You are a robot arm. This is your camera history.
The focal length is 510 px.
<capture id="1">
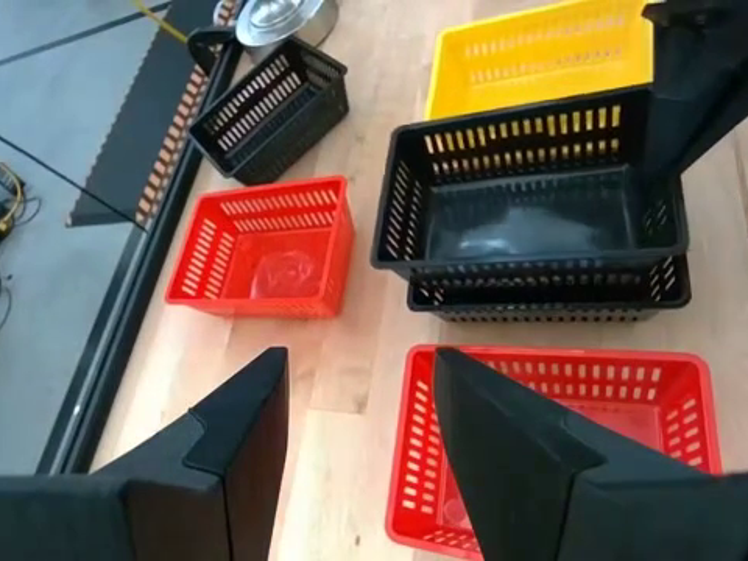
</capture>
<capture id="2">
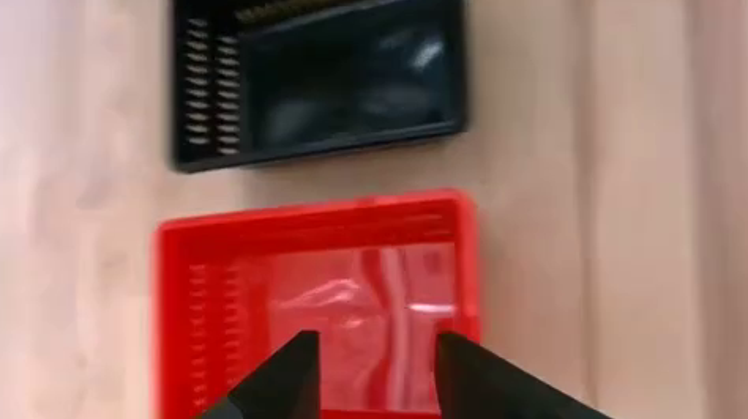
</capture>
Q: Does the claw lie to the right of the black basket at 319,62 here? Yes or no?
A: Yes
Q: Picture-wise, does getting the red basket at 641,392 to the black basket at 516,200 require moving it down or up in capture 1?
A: up
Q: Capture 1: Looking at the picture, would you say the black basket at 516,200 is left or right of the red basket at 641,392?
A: left
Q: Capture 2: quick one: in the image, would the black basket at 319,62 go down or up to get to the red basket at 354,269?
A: down
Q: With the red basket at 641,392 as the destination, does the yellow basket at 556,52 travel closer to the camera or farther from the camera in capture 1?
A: closer
